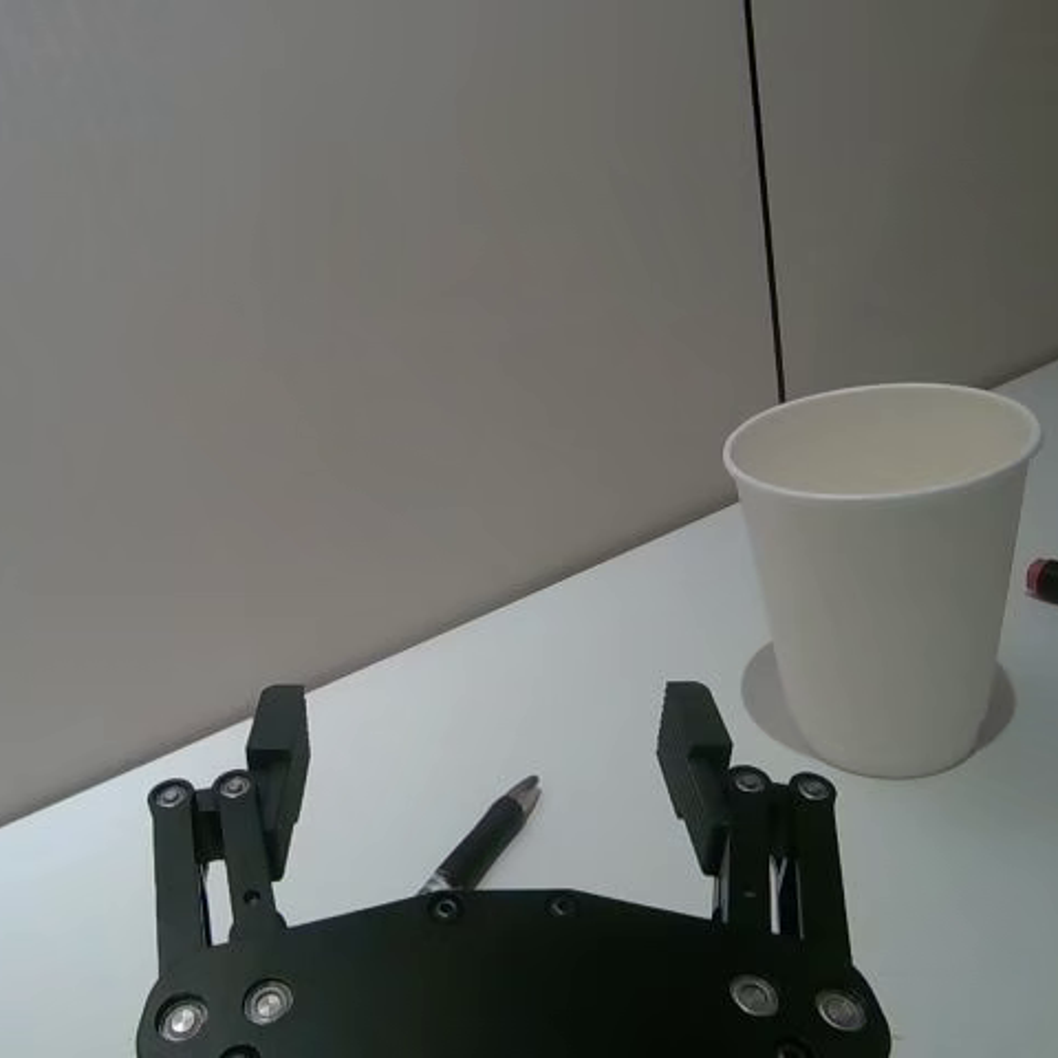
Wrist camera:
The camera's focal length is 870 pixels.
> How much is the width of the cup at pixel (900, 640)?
~8cm
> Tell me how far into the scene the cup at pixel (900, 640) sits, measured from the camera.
~26cm
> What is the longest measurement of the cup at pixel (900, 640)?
~13cm
